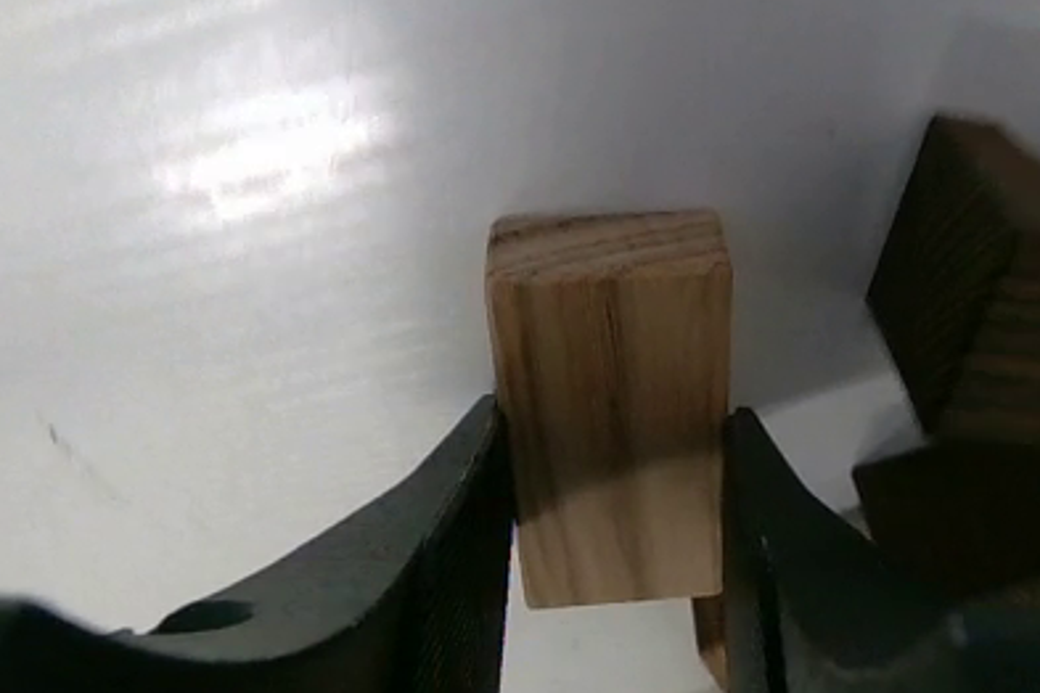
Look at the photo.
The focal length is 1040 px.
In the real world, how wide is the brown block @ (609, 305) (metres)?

0.029m

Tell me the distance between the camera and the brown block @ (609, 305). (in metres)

0.127m

